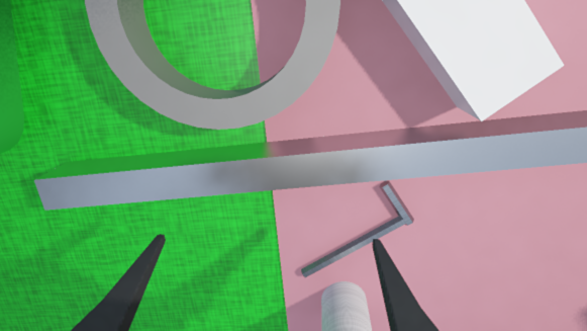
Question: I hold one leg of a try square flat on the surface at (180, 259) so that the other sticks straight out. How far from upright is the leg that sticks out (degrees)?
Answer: 0

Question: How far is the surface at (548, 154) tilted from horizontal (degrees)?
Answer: 0

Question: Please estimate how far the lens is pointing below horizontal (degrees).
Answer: 69

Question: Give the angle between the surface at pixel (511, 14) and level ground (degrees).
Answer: 0

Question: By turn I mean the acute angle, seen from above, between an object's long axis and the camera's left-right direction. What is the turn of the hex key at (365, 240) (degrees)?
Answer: 34

